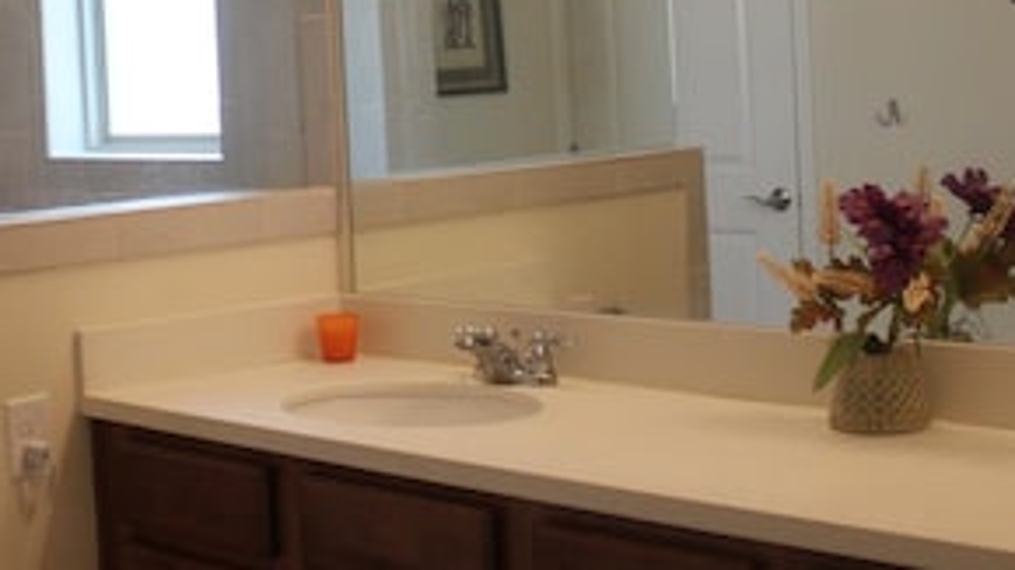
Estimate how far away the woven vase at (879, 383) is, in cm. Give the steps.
Edge pixels: (826, 392), (931, 392)
Real span ≈ 12.9 cm
Span in pixels = 931 − 826 = 105 px
Focal length ≈ 1770 px
Distance from the camera = focal length × real span / span in pixels = 1770 × 12.9 / 105 = 217.5 cm
